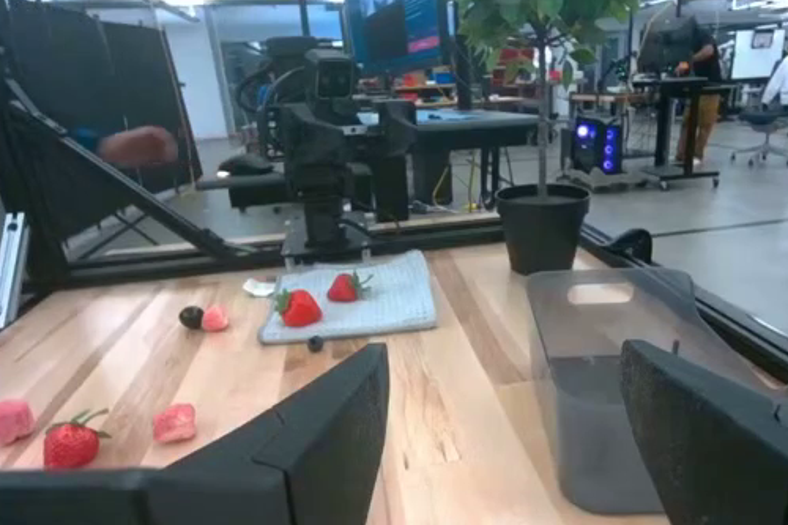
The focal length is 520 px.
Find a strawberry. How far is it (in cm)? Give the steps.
Location: (300, 309)
Endpoints: (276, 309), (319, 309)
Size in pixels = 319 - 276 = 43 px
Actual size ≈ 4.3 cm
Distance = focal length · actual size / size in pixels = 520 · 4.3 / 43 = 52.0 cm
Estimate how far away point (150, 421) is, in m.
0.401
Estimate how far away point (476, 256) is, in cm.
73.0
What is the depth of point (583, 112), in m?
4.823
